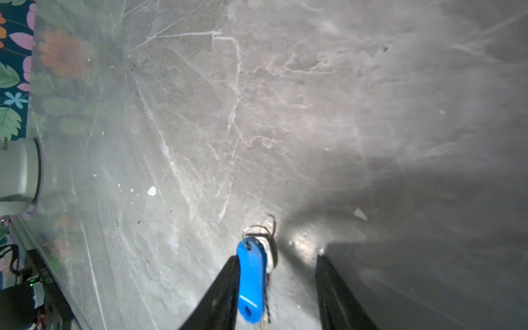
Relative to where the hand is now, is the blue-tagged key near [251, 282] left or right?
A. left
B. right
A
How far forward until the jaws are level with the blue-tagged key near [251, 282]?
0.8 centimeters
